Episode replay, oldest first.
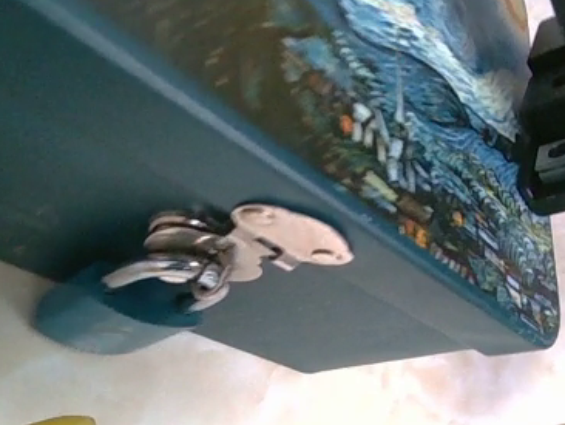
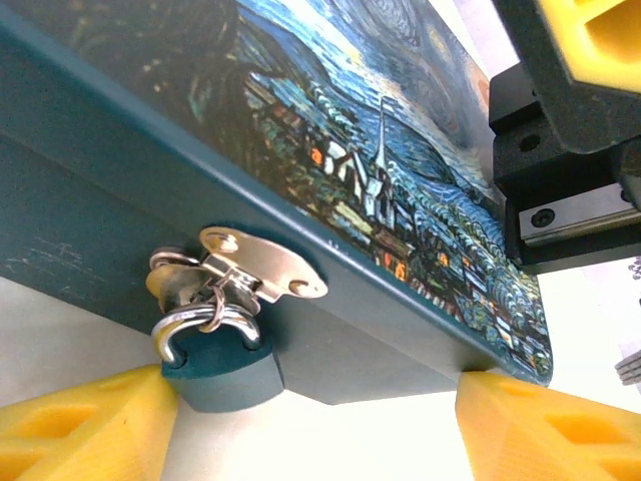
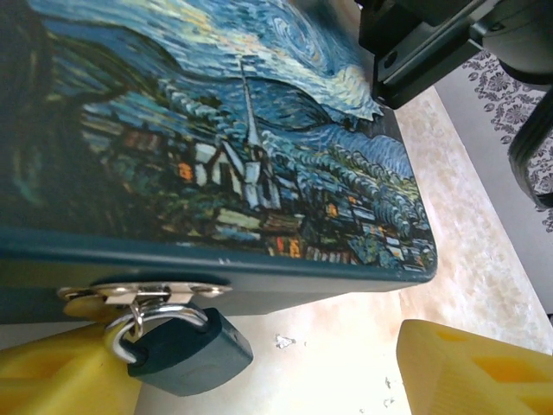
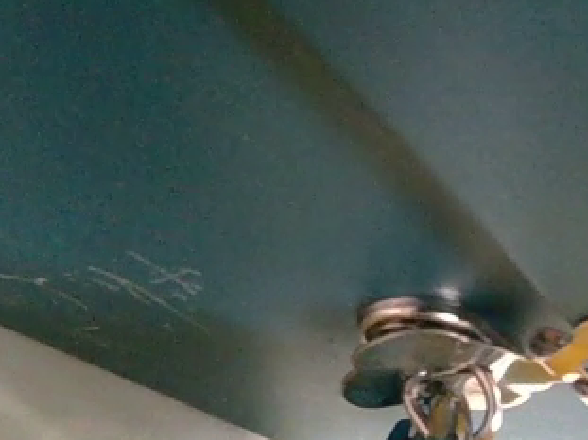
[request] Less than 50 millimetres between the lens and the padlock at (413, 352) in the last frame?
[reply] No.
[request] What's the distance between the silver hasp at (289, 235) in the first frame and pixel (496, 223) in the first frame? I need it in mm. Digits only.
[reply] 56
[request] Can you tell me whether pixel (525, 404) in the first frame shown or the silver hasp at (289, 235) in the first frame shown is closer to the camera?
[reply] silver hasp at (289, 235) in the first frame shown
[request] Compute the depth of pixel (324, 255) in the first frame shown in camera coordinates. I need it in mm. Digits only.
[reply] 96
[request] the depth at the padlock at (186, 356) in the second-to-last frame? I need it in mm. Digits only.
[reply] 71
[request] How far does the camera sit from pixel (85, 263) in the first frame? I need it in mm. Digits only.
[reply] 121
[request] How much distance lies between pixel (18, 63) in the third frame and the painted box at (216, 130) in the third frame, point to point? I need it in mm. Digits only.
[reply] 29
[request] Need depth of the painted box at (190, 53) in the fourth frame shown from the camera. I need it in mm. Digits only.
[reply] 44
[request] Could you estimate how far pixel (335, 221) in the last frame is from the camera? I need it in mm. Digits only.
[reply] 56
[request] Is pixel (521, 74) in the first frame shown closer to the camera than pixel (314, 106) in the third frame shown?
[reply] No.
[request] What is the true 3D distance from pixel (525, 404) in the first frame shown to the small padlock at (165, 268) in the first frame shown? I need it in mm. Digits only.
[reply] 252
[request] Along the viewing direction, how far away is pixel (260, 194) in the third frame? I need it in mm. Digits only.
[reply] 61
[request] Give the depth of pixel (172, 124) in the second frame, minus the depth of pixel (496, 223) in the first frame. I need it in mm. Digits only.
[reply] -81
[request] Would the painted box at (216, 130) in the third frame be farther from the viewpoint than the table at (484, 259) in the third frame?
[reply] No.
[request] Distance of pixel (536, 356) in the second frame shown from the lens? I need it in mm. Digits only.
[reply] 97
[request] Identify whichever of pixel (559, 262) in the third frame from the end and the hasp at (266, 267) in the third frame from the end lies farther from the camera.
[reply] pixel (559, 262) in the third frame from the end
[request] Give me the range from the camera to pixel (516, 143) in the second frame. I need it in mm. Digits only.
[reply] 115
